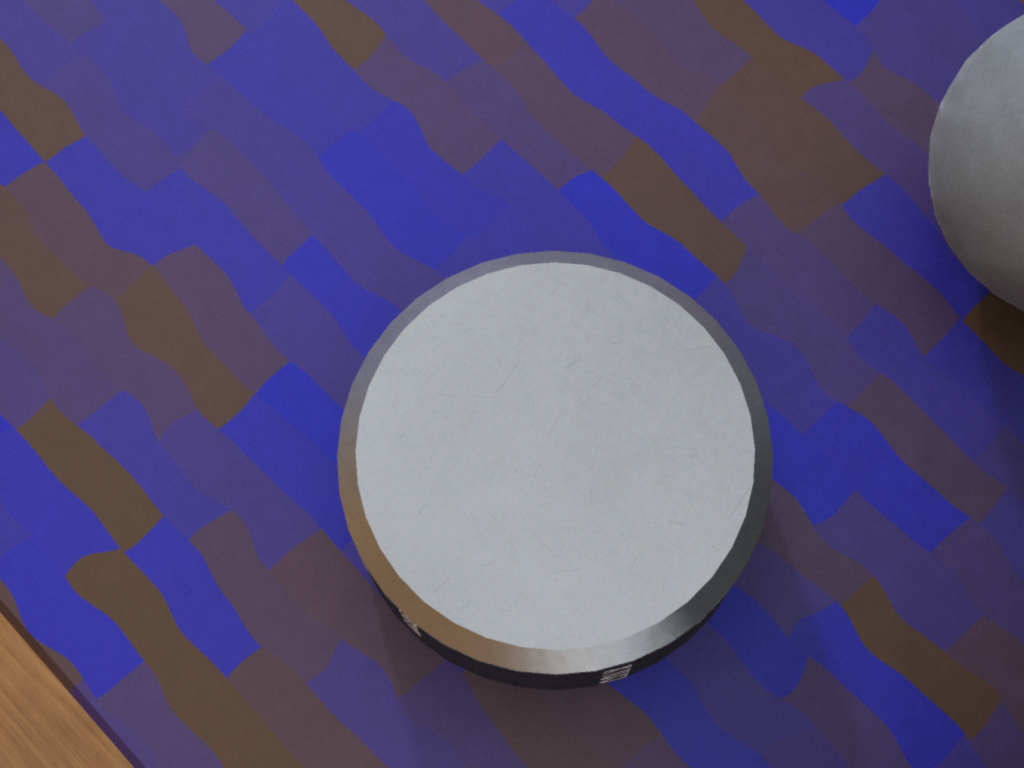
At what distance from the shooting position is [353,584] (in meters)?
0.356

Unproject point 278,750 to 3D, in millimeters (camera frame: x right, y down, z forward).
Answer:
(-48, 75, 347)

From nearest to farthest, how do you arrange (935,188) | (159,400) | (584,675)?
(584,675) → (935,188) → (159,400)

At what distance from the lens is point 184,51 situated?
392 mm

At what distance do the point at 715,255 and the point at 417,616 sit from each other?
0.110m

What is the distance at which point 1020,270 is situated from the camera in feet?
1.088

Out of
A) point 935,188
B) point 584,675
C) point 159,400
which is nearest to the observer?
point 584,675

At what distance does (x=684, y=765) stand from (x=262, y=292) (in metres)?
0.136

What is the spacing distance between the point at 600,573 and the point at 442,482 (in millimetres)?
35

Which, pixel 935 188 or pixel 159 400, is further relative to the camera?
pixel 159 400

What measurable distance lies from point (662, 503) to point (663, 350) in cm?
3.1

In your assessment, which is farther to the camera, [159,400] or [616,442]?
[159,400]

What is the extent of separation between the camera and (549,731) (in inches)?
13.67

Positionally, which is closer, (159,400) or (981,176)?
(981,176)

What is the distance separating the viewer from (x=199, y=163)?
0.384 meters

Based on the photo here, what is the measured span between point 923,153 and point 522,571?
14.0 centimetres

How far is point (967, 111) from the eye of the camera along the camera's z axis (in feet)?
1.092

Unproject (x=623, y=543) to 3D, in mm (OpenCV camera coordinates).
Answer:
(21, 30, 322)

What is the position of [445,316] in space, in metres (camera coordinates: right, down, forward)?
(-0.013, -0.013, 0.336)

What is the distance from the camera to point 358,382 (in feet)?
1.099

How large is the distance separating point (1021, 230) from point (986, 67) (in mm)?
34

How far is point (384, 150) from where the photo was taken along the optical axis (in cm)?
38.4

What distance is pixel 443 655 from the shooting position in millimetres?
342
